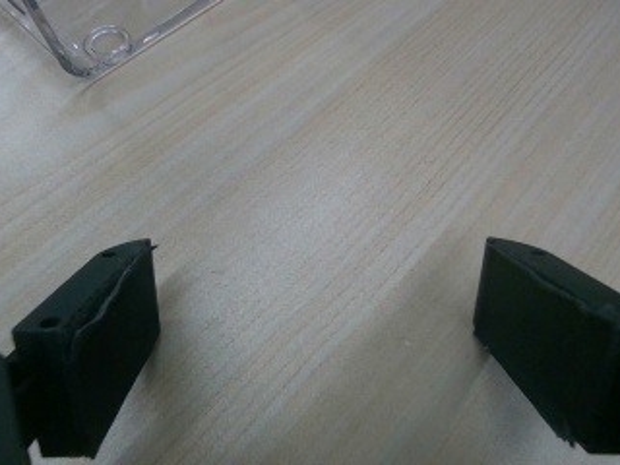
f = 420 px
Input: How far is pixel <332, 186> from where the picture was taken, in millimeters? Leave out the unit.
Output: 124
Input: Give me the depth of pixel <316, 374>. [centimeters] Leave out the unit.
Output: 10.1
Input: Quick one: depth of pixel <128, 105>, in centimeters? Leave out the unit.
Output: 13.2
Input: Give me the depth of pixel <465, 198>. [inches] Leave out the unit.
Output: 4.9
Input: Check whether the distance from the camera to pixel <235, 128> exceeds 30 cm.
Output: no
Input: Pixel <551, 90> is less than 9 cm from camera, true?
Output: no
